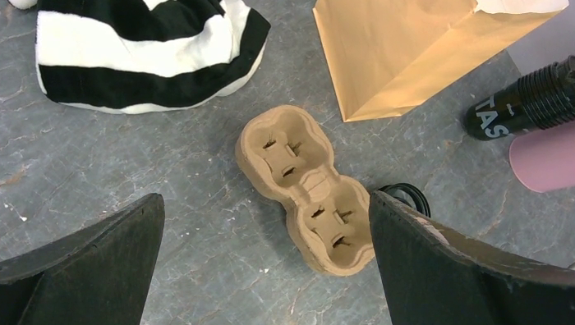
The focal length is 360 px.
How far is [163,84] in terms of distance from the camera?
42.3 cm

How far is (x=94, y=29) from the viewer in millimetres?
381

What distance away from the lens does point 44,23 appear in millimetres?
359

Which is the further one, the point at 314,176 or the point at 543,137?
the point at 543,137

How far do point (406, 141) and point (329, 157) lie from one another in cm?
19.9

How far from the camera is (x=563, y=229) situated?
0.636 m

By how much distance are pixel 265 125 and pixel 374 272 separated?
25.7 cm

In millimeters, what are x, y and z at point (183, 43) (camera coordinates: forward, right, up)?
(445, -134, 153)

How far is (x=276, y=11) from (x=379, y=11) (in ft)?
0.675

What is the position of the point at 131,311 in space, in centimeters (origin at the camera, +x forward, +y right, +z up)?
(11.1, -5.0, -4.7)

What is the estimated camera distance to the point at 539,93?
0.520 metres

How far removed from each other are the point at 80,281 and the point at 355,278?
45.4cm

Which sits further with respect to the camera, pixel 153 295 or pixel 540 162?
pixel 540 162

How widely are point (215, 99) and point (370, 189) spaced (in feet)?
0.861

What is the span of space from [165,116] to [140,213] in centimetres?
38.0

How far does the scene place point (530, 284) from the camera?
0.198 feet

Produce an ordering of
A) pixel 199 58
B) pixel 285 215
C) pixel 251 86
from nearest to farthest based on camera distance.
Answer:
pixel 199 58, pixel 285 215, pixel 251 86

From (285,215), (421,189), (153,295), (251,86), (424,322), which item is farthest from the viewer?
(421,189)

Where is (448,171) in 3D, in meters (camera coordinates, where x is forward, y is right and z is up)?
(0.594, 0.262, -0.014)

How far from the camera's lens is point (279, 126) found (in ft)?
1.500

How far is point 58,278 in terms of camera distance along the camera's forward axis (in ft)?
0.238

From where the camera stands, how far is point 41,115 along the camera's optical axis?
16.62 inches

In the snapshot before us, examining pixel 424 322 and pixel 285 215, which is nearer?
pixel 424 322
